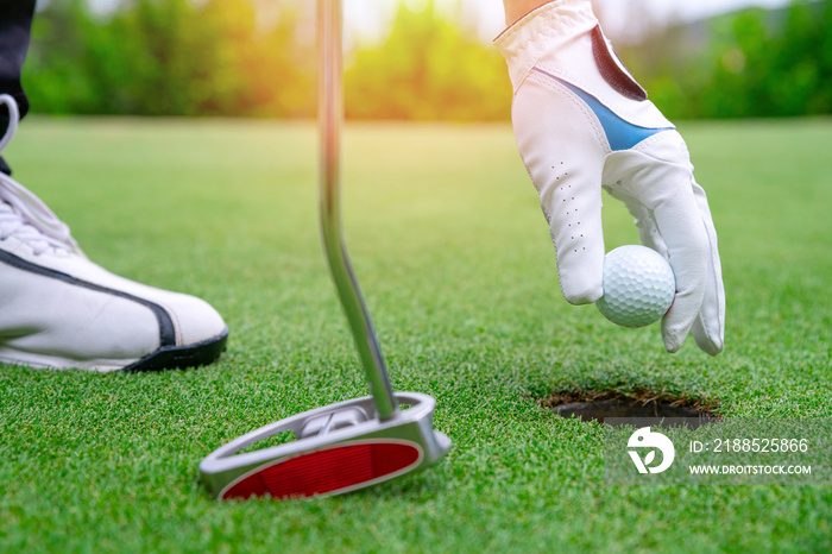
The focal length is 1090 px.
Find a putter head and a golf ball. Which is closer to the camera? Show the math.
Putter head: at (328, 452), depth ≈ 46.6 cm
Golf ball: at (636, 287), depth ≈ 57.3 cm
Comparison: 46.6 < 57.3
Closer to the camera: putter head
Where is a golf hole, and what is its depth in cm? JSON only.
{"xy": [629, 405], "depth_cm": 61.5}
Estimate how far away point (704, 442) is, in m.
0.524
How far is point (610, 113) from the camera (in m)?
0.575
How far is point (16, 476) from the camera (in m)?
0.491
